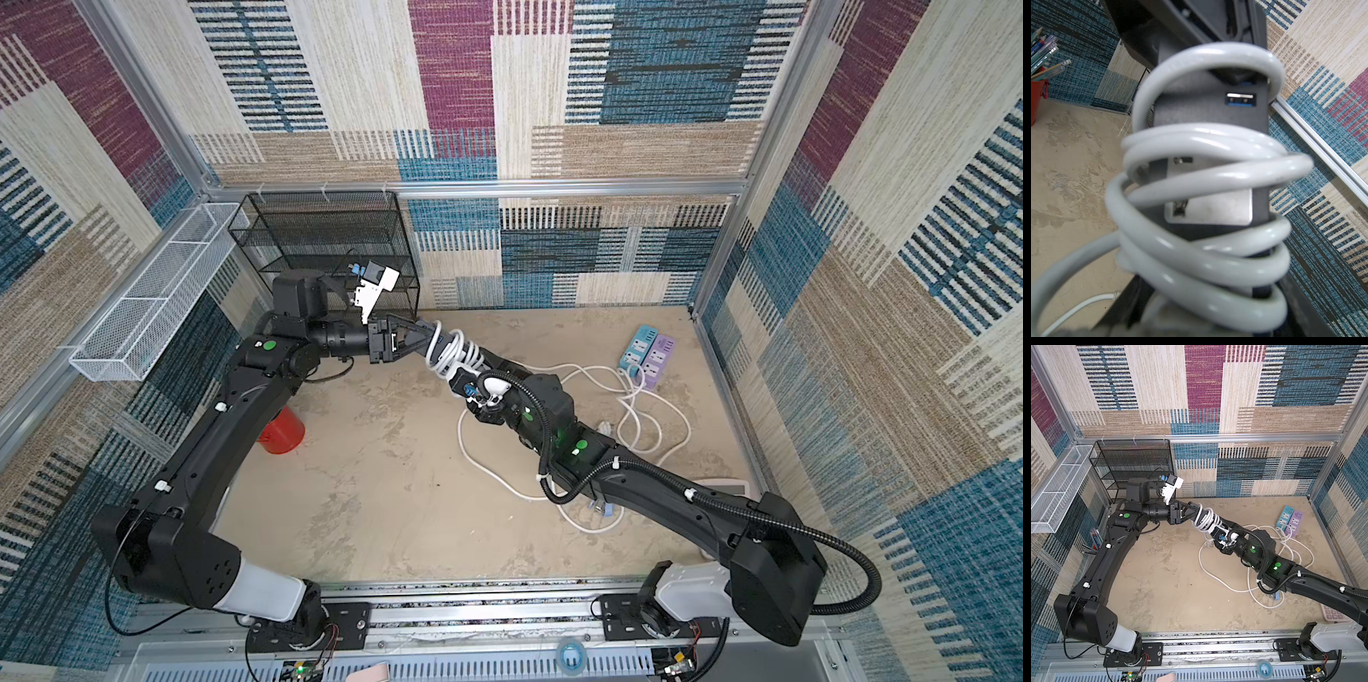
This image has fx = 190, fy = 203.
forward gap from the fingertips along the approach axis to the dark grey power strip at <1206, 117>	2 centimeters
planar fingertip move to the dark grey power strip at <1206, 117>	left by 0 centimeters, then up by 7 centimeters
